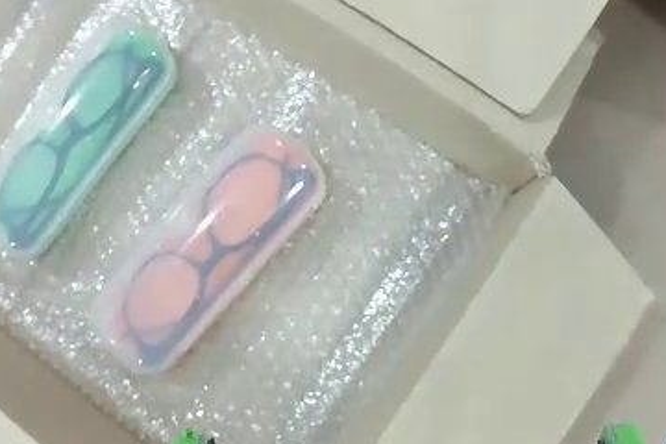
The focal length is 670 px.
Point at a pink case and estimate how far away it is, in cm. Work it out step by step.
Position in the image: (261, 187)
Endpoints: (115, 350), (300, 146)
Span in pixels = √((300 - 115)² + (350 - 146)²) = 275 px
Physical span ≈ 17.3 cm
Distance from the camera = focal length · physical span / span in pixels = 670 · 17.3 / 275 = 42.1 cm
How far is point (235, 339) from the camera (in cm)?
40.2
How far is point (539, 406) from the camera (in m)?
0.32
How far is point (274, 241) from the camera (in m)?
0.40
